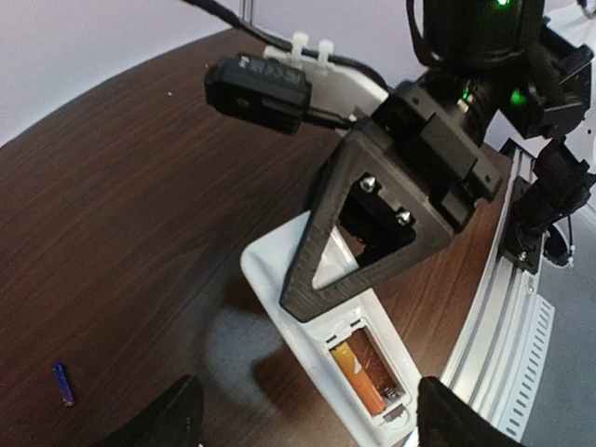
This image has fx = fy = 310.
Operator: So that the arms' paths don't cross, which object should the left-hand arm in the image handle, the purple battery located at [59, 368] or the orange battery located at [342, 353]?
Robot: the purple battery
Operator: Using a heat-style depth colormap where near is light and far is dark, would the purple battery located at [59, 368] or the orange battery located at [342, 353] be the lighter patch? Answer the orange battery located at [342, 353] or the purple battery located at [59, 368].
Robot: the orange battery
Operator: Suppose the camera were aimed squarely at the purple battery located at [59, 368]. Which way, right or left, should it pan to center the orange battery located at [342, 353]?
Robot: right
